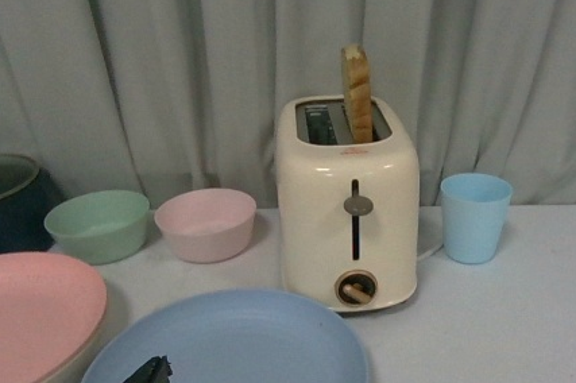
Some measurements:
How far ahead of the fingertips, along the approach axis, is the blue plate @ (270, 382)? I need it in centimetres. 25.2
Which way is the blue plate from the fingertips, left or right, and how far? I need it in centimetres. Count right as positive. -5.3
In the gripper's camera frame: up or down to point at the blue plate? down
